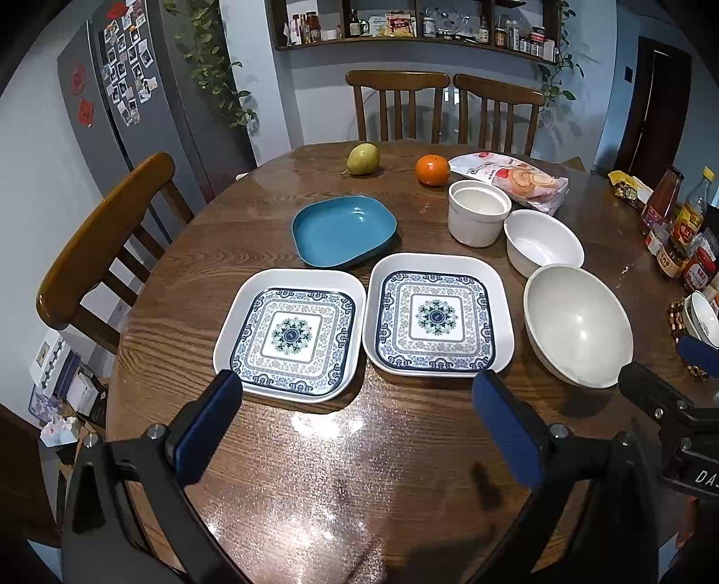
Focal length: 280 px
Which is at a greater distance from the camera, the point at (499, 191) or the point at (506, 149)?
the point at (506, 149)
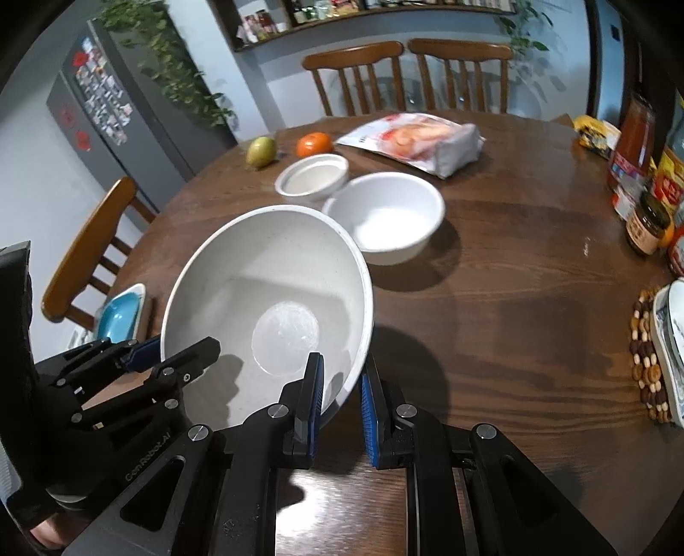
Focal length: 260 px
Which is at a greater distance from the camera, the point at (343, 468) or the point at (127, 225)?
the point at (127, 225)
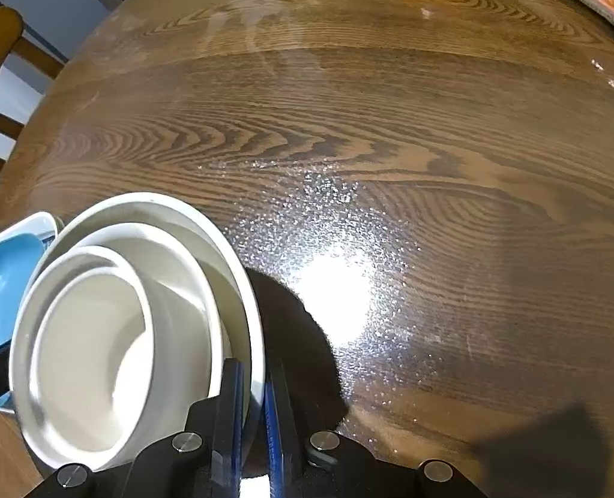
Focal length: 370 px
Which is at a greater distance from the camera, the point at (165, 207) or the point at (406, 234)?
the point at (406, 234)
